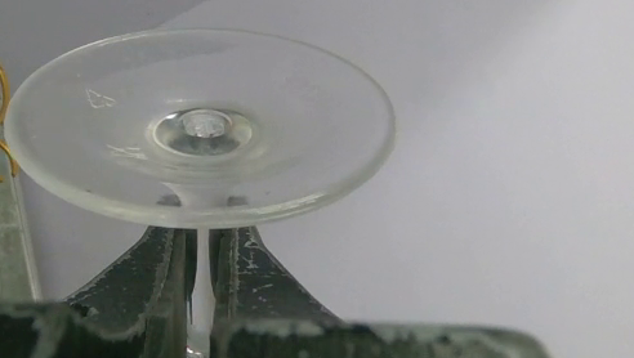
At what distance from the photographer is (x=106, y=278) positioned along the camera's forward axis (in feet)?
0.29

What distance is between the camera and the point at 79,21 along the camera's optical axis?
72.0cm

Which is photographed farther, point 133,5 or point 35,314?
point 133,5

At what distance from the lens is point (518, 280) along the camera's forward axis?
26.46 inches

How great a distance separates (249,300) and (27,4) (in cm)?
70.9

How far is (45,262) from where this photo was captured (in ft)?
2.63

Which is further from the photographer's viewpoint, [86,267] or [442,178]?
[86,267]

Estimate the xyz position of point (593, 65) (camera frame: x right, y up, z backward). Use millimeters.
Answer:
(309, 131, -672)

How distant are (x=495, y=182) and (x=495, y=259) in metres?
0.09

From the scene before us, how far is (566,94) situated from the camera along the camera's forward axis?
0.67 m

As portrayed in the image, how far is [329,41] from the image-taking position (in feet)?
2.40

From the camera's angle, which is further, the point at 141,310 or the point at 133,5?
the point at 133,5

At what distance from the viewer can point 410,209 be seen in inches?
27.37

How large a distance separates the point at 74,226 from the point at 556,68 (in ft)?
2.22

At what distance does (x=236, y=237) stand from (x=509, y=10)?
66.3cm

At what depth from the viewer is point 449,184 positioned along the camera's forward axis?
0.69m

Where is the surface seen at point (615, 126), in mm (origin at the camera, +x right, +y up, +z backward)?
(327, 60, -665)
